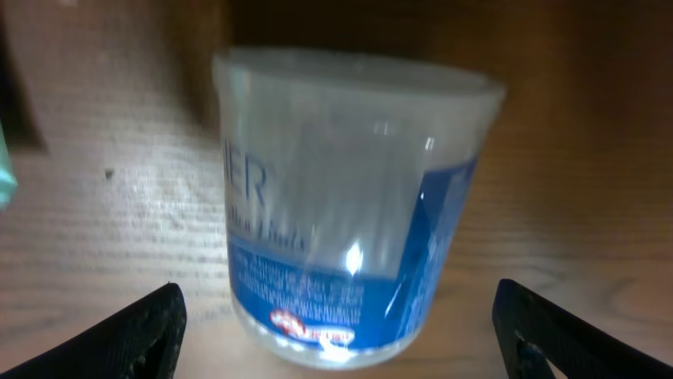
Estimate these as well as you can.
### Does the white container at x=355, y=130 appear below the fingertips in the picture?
no

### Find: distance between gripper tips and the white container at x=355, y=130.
about 5.0 cm

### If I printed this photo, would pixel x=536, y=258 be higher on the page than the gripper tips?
yes

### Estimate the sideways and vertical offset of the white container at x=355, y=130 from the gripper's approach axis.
0.6 cm to the right; 4.8 cm up

